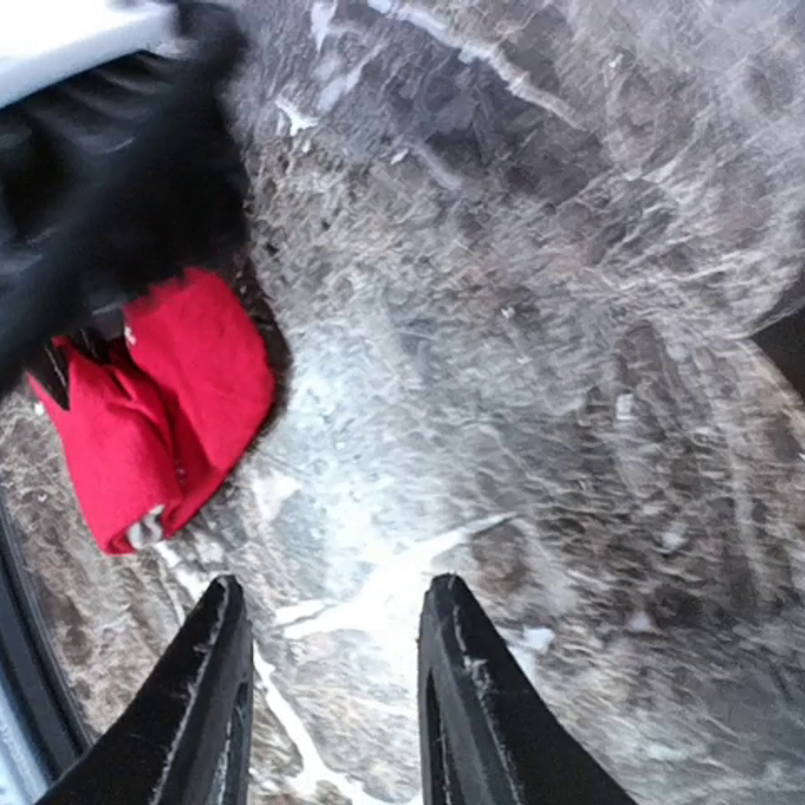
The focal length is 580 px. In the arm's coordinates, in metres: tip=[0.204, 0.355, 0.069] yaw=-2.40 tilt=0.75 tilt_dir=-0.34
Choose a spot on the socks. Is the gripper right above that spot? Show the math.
Socks: pixel (171, 405)
Where the gripper would land: (437, 538)
Offset right in the picture ≈ -0.073 m
Offset up in the picture ≈ 0.033 m
Picture right, in the arm's axes = (cos(yaw), sin(yaw)) = (cos(-2.40), sin(-2.40)) = (-0.737, -0.675)
Picture up, in the arm's axes = (-sin(yaw), cos(yaw)) = (0.675, -0.737)
Move = offset right * picture right + offset up * picture up = -0.073 * (-0.737, -0.675) + 0.033 * (0.675, -0.737) = (0.076, 0.025) m
New position = tip + move = (0.204, 0.355) + (0.076, 0.025) = (0.280, 0.380) m
Length of the move = sqrt(0.076^2 + 0.025^2) = 0.080 m
Lined up (within 0.02 m)? 0.080 >= 0.02, so no
